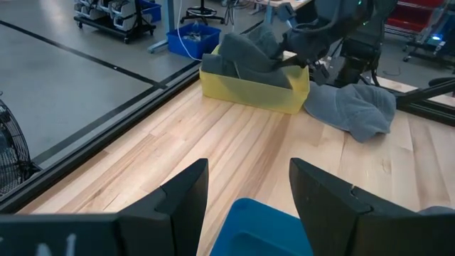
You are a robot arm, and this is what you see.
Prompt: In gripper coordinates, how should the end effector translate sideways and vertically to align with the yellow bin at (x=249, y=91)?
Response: 36 millimeters to the right, 42 millimeters down.

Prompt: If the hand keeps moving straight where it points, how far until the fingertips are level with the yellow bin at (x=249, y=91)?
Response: 438 millimeters.

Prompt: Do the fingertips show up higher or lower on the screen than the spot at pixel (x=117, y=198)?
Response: Higher.

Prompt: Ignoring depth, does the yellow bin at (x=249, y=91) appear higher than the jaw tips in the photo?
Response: Yes.

